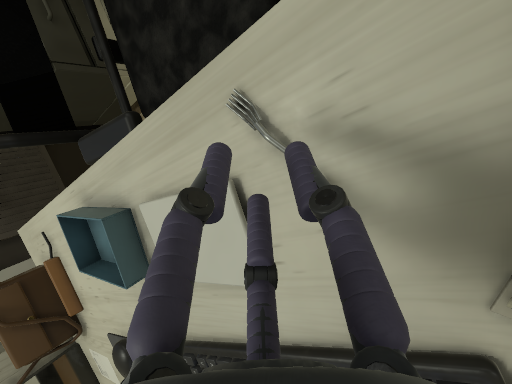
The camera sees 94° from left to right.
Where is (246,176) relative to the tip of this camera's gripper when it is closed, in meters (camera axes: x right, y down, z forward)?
(-0.010, -0.009, 0.091)

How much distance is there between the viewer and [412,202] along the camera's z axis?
156 mm

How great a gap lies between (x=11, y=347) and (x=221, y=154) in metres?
0.846

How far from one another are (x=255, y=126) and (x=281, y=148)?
28mm

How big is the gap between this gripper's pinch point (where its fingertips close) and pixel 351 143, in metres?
0.079

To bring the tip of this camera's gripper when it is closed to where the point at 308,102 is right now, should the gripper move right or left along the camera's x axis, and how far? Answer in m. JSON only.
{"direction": "right", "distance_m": 0.037}

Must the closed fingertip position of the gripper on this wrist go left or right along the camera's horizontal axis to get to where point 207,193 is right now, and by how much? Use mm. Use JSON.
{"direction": "left", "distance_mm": 20}

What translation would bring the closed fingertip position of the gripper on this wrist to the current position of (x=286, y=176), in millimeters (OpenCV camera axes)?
(24, -8, 69)

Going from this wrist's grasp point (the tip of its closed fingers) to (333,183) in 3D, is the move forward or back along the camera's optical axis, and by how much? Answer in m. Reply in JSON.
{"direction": "forward", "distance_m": 0.050}

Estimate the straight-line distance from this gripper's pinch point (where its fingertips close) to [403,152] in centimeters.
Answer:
9.7

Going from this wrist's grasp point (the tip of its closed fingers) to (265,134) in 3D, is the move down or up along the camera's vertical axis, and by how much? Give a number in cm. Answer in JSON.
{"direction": "up", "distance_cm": 3.9}

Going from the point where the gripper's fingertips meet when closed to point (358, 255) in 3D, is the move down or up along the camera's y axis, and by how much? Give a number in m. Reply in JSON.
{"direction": "down", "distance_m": 0.023}

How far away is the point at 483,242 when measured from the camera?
0.143 m

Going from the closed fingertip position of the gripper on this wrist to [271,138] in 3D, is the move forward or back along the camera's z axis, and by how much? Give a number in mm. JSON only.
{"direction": "forward", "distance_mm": 51}

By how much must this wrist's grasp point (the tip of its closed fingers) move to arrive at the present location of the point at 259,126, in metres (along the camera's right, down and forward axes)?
(0.001, -0.046, 0.056)

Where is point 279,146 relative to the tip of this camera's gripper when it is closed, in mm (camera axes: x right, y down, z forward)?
(17, -30, 52)

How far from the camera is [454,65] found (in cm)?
12.7

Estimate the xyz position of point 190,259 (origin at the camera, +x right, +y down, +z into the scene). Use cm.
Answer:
(-2.0, 2.0, 7.1)

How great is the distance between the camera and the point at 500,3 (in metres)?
0.112
